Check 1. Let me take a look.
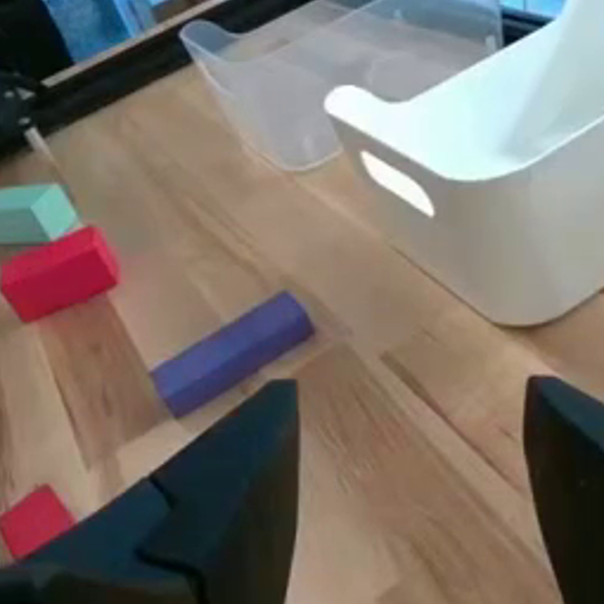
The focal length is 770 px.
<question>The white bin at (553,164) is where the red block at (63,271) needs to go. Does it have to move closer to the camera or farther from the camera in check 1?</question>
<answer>Closer</answer>
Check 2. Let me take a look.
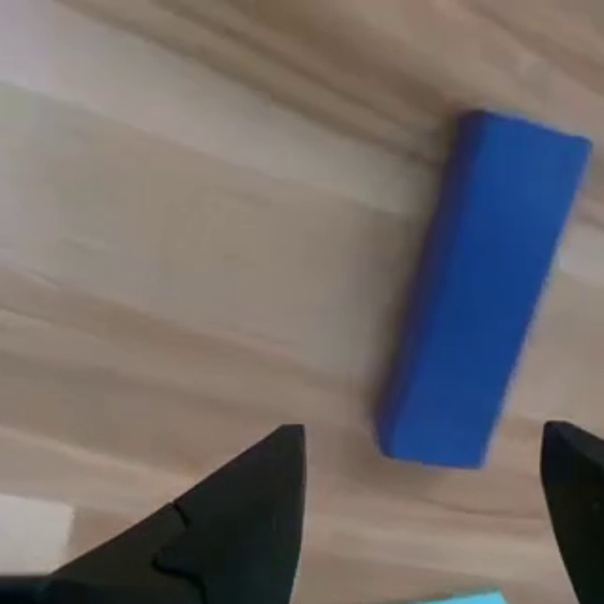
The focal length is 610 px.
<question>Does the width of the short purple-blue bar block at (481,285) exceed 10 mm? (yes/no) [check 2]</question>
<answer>Yes</answer>
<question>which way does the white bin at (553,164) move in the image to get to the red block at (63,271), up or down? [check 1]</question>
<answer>Down</answer>
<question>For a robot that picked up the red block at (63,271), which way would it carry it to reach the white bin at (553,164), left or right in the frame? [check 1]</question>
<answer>Right</answer>
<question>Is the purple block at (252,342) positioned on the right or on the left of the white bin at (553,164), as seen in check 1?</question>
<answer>Left</answer>
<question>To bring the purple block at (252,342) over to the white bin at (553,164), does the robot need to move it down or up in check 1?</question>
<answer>Up</answer>
